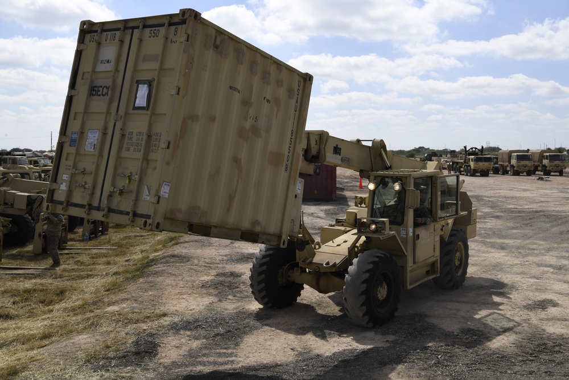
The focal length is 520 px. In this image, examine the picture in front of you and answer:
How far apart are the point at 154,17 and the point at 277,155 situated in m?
2.49

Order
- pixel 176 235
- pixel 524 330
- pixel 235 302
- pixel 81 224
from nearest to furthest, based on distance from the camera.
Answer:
1. pixel 524 330
2. pixel 235 302
3. pixel 176 235
4. pixel 81 224

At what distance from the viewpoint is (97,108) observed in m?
6.82

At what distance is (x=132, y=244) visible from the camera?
17.4 meters

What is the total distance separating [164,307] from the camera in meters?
9.39

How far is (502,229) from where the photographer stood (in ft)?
63.3

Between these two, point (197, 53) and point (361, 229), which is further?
point (361, 229)

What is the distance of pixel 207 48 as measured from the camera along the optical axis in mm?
6449

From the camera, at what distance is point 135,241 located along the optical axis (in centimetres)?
1781

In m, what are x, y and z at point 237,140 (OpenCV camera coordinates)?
(-0.63, -0.67, 6.98)

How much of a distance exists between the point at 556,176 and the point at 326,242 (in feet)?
137

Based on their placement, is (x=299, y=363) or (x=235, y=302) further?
(x=235, y=302)

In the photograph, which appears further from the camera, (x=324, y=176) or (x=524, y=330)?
(x=324, y=176)

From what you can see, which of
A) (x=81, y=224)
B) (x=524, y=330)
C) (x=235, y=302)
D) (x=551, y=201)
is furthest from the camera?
(x=551, y=201)

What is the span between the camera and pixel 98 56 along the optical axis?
273 inches

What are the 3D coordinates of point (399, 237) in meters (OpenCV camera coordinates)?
(1.94, 0.81, 8.80)

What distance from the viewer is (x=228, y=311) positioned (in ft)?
30.1

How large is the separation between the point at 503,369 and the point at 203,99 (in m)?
5.11

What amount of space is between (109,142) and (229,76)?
1.75 metres

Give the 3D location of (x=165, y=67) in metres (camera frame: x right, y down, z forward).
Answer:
(-1.44, -1.49, 6.32)

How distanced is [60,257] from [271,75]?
33.2 ft

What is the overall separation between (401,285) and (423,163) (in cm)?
246

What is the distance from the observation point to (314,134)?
8.16 metres
